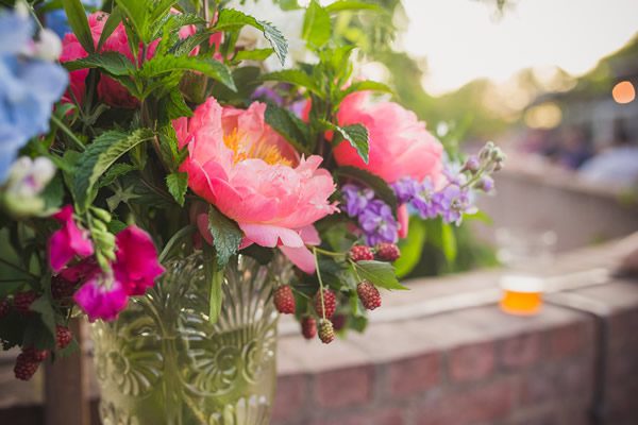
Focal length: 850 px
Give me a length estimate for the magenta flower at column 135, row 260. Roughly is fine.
2 inches

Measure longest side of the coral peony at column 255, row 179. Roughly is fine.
6 inches

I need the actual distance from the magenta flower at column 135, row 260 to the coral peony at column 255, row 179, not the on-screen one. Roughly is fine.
5 inches

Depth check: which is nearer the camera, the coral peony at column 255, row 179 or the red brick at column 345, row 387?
the coral peony

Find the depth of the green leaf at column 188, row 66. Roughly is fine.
25 inches

